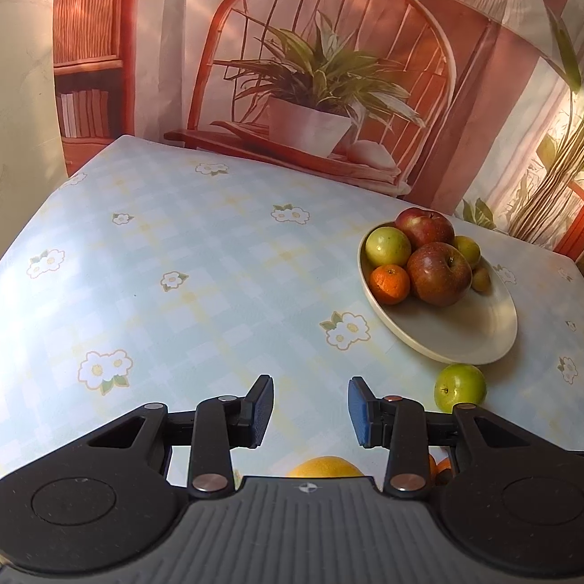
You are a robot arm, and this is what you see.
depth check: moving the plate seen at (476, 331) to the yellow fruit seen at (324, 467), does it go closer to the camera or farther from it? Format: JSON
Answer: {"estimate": "closer"}
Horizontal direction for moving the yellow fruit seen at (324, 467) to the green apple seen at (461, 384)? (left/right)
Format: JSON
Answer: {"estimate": "right"}
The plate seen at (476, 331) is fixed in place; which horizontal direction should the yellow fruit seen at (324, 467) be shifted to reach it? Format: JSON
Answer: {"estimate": "right"}
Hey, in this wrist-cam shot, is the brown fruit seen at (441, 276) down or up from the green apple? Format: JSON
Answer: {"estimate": "up"}
